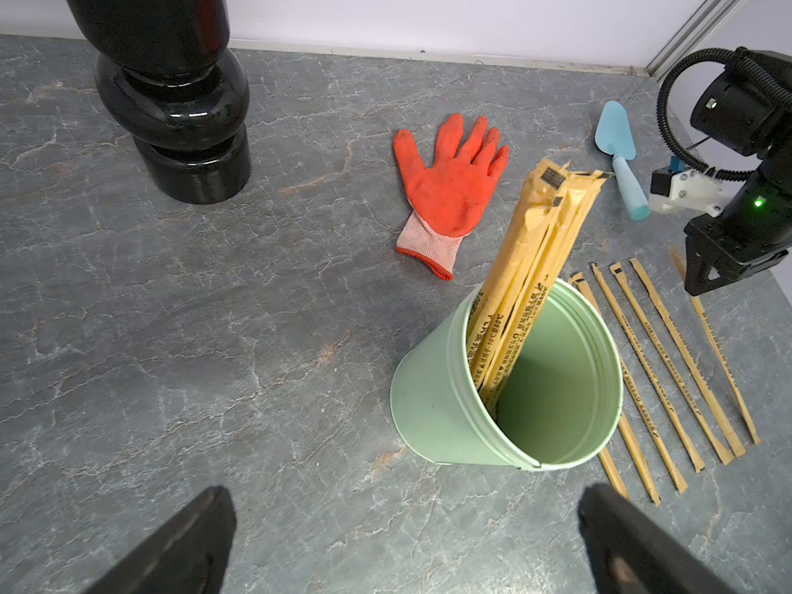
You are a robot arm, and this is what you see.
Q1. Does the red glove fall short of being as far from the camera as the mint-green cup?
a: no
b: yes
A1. a

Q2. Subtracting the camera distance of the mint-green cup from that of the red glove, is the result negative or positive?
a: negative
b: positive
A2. b

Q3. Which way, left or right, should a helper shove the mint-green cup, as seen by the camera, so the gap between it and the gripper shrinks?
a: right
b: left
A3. b

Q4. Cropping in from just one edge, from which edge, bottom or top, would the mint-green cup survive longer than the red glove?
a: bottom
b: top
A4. b

